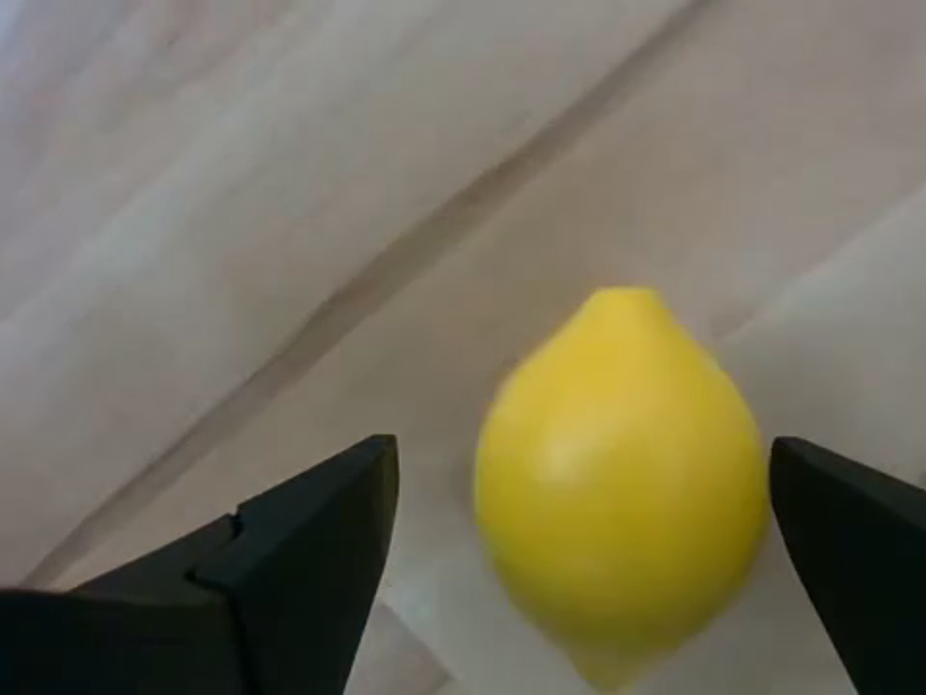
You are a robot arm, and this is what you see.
<question>Find the distance between the lemon at pixel [620, 481] and the camera.</question>
<answer>8.9 cm</answer>
<question>Give the horizontal offset in the image from the fingertips to the lemon at pixel [620, 481].</question>
<answer>Right by 0.3 cm</answer>
